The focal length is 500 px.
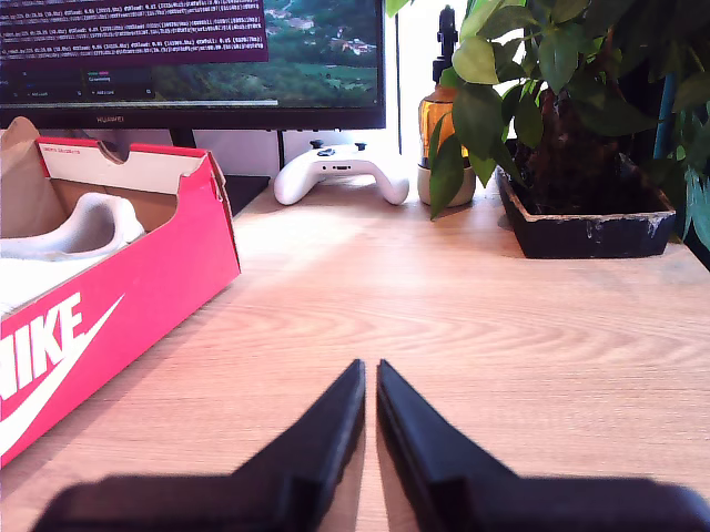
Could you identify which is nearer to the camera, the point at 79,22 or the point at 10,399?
the point at 10,399

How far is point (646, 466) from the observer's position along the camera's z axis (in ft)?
0.846

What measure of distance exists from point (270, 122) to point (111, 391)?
26.1cm

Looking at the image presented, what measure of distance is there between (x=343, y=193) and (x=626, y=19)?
332mm

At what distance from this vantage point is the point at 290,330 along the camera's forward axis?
14.85 inches

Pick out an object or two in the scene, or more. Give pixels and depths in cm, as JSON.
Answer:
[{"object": "white shoe", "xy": [94, 227], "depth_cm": 37.7}]

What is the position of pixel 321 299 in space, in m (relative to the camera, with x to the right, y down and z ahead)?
(-0.033, 0.028, 0.410)

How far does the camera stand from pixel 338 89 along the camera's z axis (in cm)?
43.0

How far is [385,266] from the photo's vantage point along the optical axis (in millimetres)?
448

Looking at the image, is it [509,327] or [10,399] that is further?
[509,327]

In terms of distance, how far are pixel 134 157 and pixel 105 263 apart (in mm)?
144

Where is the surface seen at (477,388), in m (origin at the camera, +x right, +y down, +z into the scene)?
(0.072, 0.076, 0.313)

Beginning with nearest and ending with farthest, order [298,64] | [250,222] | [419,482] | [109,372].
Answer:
[419,482] < [109,372] < [298,64] < [250,222]

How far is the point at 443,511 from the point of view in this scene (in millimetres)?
65

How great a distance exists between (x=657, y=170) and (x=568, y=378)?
241mm

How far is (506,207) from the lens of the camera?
0.512 metres

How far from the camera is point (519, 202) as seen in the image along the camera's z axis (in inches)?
17.41

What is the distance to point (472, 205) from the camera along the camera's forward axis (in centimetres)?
54.7
